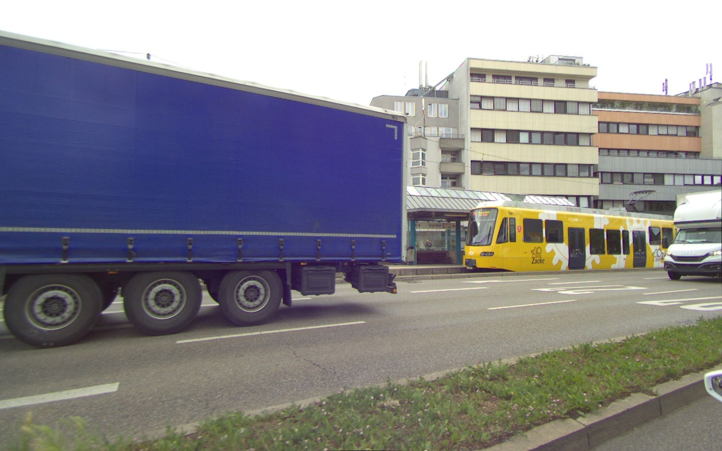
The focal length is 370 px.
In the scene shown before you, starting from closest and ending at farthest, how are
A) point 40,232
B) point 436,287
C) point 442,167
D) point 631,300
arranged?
point 40,232 → point 631,300 → point 436,287 → point 442,167

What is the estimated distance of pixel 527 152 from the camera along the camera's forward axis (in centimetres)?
4550

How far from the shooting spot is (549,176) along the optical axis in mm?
45971

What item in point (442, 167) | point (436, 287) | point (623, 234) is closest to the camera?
point (436, 287)

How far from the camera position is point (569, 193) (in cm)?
4692

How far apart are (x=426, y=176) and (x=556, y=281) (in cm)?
819

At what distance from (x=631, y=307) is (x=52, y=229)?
1039cm

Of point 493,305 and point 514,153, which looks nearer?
point 493,305

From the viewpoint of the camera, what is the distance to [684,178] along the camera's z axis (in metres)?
54.6

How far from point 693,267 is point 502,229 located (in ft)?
24.4

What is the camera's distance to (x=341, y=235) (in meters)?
6.97

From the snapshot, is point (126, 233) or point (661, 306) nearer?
point (126, 233)

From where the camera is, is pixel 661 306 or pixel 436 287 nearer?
pixel 661 306

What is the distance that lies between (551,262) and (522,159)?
29333 mm

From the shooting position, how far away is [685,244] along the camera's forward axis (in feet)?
50.0

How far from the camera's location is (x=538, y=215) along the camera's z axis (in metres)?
19.4

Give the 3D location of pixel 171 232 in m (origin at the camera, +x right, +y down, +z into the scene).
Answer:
(-2.90, 0.07, 5.58)

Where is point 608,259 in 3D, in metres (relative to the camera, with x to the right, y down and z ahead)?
(14.75, 1.82, 22.32)

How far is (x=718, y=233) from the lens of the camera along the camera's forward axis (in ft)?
52.0

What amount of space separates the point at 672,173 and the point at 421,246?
6456 centimetres

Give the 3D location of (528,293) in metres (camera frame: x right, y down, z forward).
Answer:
(4.44, 1.68, 9.94)

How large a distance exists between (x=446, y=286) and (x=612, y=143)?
57.0m

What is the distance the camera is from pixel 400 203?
7.60 m
